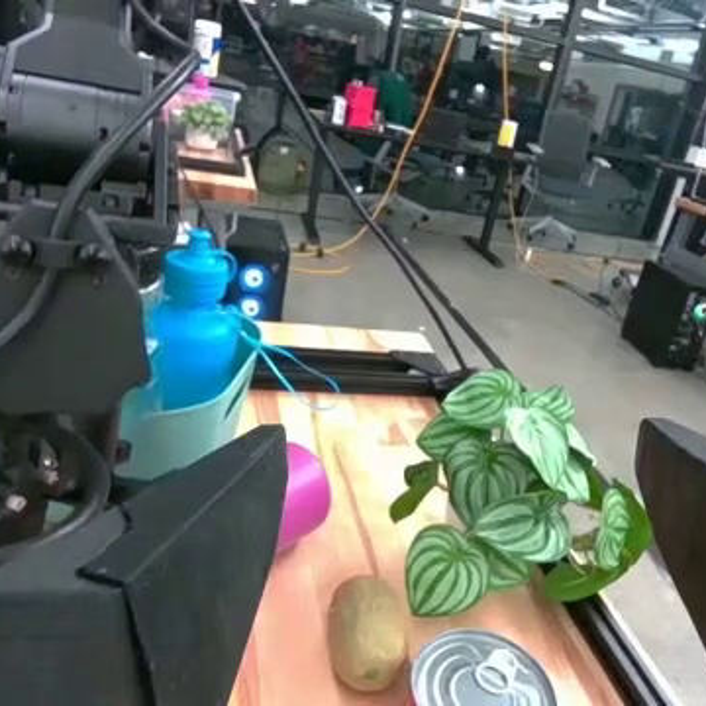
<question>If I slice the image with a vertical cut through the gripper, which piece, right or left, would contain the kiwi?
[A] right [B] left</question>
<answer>[B]</answer>
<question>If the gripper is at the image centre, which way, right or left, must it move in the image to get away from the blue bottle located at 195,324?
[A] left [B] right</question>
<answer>[B]</answer>
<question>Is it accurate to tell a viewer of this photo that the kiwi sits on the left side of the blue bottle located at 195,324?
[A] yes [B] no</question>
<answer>[B]</answer>
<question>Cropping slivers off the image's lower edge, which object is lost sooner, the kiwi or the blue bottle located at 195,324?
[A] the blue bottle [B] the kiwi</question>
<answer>[B]</answer>
